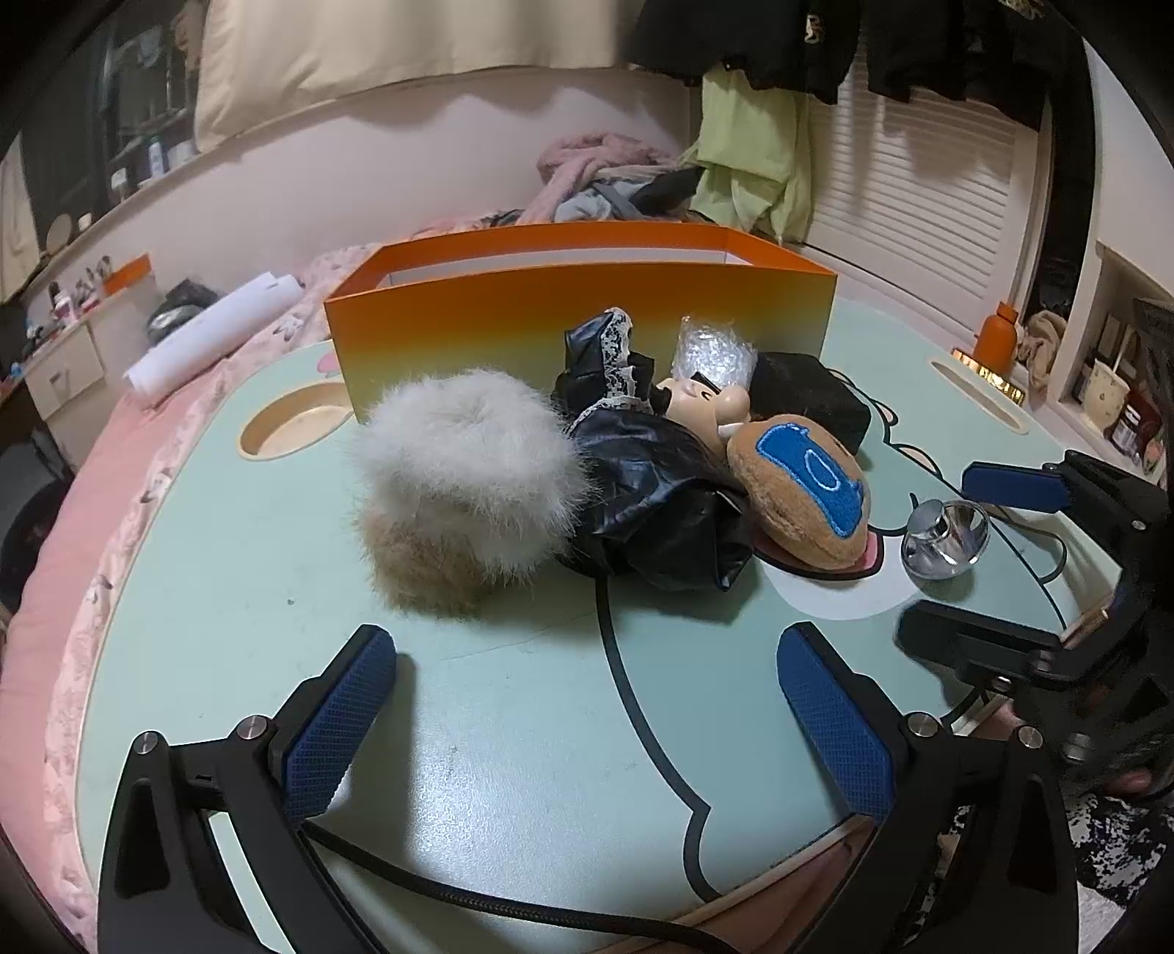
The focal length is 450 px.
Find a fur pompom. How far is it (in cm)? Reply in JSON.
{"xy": [475, 475], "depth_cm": 9.1}
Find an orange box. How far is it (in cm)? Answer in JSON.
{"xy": [495, 296], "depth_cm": 15.6}
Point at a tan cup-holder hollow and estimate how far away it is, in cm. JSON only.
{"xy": [312, 412], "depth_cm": 23.7}
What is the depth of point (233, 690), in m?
0.097
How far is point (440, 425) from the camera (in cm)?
9.8
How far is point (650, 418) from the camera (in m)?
0.126
